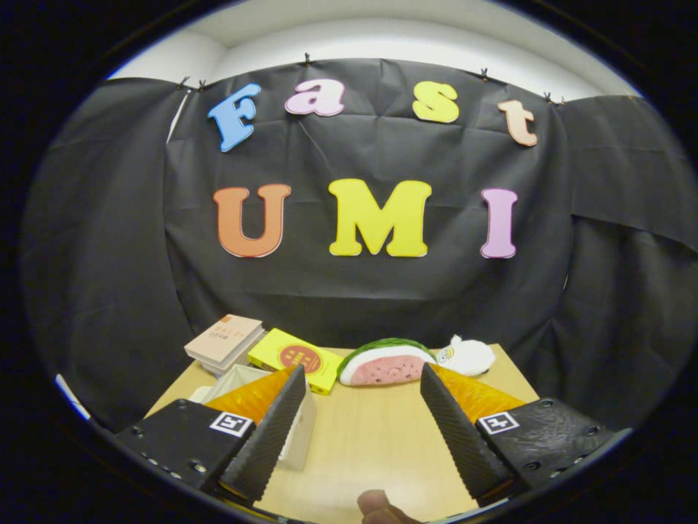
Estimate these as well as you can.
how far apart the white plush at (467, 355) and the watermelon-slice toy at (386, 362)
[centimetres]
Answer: Approximately 24.5 centimetres
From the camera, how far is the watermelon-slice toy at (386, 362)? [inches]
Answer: Approximately 22.8 inches
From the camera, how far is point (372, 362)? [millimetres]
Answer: Approximately 580 millimetres
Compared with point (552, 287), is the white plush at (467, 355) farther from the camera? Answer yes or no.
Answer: No
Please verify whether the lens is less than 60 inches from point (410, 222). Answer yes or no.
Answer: Yes
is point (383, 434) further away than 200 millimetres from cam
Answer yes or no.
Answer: Yes
